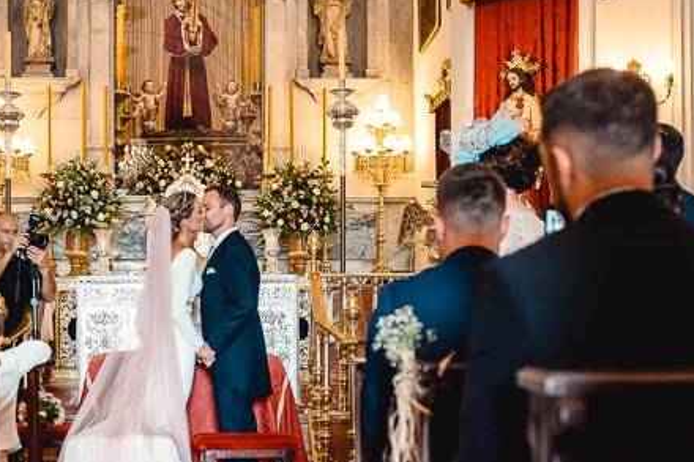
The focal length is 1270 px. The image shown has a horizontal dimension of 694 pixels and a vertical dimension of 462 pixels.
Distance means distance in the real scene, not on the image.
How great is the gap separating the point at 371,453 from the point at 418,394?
35.7 inches

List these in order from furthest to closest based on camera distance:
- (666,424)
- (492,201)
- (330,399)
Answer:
(330,399), (492,201), (666,424)

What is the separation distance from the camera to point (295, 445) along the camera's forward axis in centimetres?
735

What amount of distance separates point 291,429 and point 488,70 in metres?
4.40

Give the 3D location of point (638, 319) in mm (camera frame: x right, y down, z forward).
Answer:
(600, 185, 2718)

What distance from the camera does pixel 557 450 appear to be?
7.74ft

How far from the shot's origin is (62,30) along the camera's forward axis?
15.5 meters

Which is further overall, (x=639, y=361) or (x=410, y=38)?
(x=410, y=38)

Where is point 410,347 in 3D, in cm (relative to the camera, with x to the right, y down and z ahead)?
(19, 36, 390)

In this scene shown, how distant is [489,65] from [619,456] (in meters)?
9.06

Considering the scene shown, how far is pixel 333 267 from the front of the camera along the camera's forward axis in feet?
49.1

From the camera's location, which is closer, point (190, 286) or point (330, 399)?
point (190, 286)

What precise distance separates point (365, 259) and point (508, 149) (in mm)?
9878

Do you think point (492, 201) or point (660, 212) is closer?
point (660, 212)

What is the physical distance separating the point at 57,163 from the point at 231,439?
863 centimetres

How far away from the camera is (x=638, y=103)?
9.40ft

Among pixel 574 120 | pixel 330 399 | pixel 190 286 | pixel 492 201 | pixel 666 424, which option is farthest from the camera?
pixel 330 399

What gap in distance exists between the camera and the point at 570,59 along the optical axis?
10.3 m

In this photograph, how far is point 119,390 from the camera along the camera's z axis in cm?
707

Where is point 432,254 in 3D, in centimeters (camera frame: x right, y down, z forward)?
(86, 24, 1300)

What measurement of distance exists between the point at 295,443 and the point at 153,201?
5.87 m

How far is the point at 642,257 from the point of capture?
273cm

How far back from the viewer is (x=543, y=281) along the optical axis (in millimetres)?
2737
